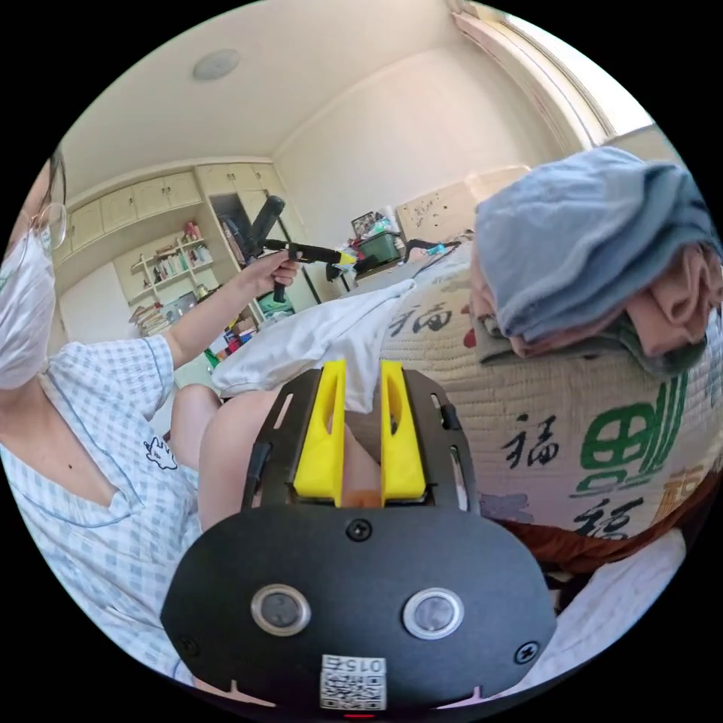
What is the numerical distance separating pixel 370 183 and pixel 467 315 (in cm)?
287.5

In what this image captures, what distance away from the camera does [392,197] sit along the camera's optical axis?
207.6 cm

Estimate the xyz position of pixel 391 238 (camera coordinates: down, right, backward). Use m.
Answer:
(-1.433, 0.340, -2.130)

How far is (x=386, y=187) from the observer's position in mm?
2028

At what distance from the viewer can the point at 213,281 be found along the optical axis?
237.9 cm

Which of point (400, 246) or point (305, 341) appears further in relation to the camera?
point (400, 246)

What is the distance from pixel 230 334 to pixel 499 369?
287.9 centimetres

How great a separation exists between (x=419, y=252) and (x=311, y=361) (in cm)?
180.4

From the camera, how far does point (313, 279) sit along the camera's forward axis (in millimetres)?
2931

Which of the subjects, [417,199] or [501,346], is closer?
[501,346]

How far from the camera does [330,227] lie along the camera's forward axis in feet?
8.754

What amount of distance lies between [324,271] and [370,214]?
44.31 inches

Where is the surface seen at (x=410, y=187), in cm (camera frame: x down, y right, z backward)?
(-205.8, 56.9, -191.4)

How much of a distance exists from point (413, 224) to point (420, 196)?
1.234ft

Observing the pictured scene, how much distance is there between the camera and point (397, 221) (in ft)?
7.122

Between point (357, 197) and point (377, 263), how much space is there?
1.038 m

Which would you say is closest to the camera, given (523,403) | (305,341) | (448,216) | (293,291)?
(523,403)

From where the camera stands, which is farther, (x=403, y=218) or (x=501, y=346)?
(x=403, y=218)

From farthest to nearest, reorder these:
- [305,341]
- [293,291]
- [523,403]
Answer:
[293,291], [305,341], [523,403]

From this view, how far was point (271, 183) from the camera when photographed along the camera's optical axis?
7.656 ft

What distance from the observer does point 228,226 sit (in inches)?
79.53

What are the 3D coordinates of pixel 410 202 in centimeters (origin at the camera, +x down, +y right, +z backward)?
(-187.7, 57.3, -198.0)

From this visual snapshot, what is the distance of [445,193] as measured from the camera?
1730mm
